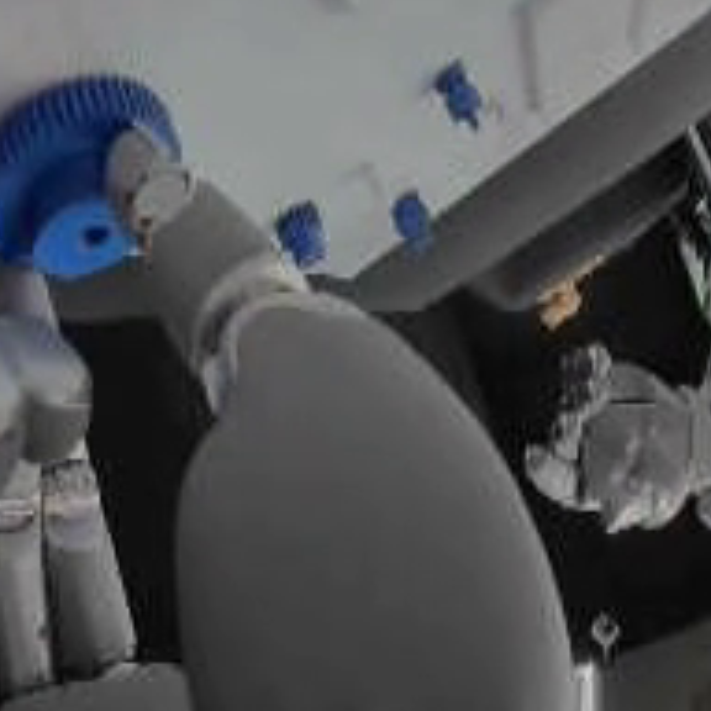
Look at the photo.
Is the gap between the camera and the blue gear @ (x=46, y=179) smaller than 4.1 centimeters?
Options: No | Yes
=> No
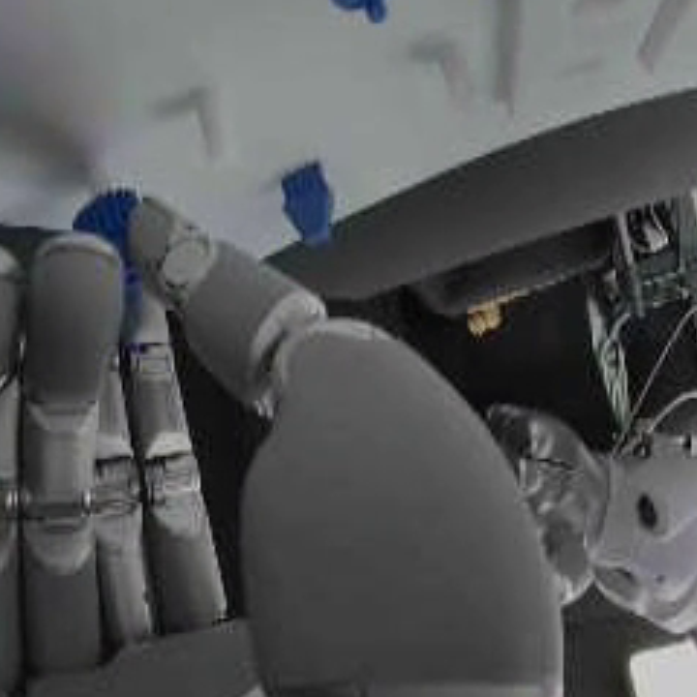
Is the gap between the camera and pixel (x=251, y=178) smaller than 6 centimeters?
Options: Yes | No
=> No
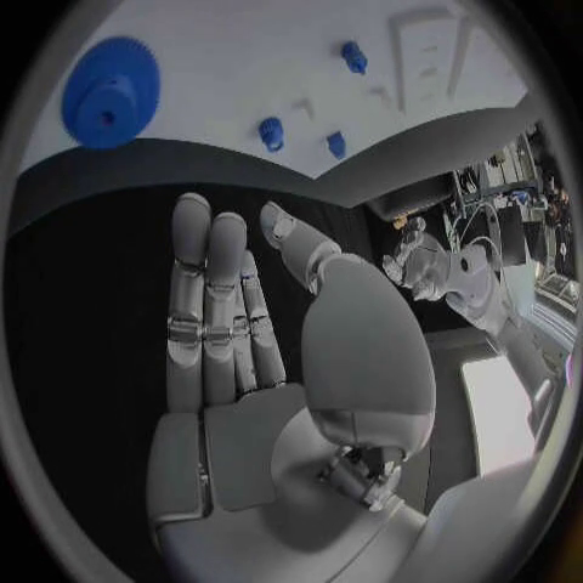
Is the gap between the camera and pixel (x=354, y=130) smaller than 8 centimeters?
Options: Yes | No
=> No
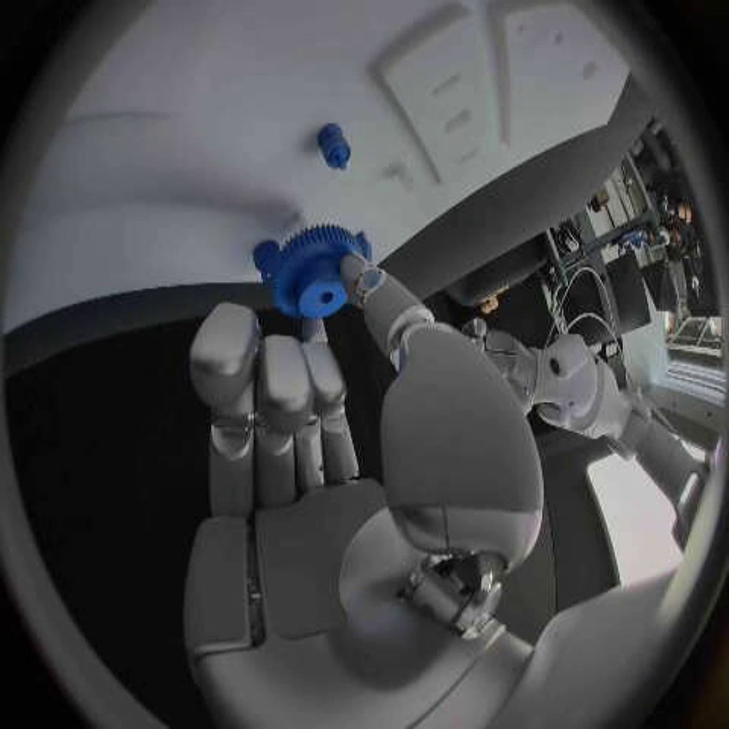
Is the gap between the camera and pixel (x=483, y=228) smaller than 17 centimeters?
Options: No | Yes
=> No
